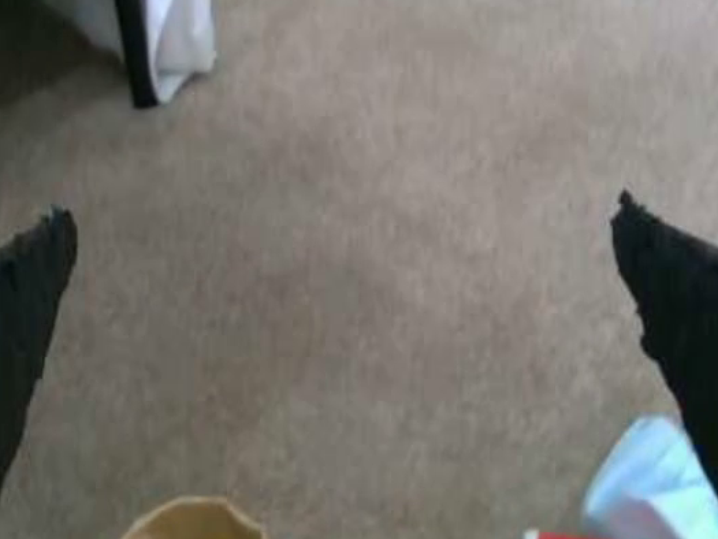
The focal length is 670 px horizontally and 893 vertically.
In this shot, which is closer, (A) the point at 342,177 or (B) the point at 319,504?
(B) the point at 319,504

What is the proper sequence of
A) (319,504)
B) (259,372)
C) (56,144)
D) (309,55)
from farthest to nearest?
(309,55) → (56,144) → (259,372) → (319,504)

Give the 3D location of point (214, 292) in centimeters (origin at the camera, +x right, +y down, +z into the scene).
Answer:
(-10.9, 1.3, 49.1)

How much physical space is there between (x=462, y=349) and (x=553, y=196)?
154 mm

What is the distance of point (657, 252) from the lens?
0.116m

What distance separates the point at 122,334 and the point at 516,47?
0.458m

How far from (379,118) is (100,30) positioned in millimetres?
311

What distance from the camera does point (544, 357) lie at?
448 millimetres

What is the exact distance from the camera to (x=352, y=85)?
2.191ft

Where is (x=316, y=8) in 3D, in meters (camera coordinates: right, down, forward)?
(-0.051, -0.231, 0.776)

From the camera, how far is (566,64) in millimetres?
677

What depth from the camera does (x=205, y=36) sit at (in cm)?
65.9

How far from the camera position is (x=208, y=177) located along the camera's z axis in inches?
22.74

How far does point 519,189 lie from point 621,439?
206mm

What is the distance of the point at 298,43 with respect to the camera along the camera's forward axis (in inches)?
28.58

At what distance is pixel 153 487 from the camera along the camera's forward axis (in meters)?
0.390

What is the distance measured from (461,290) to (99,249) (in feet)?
0.940

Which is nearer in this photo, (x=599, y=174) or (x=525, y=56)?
(x=599, y=174)

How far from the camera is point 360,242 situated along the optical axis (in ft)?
1.705

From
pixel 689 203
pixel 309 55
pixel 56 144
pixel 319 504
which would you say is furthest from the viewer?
pixel 309 55

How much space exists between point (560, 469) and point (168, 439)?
0.767 feet

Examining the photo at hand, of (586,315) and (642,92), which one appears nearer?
(586,315)

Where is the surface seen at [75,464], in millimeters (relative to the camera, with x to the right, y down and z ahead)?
(-176, 91, 399)
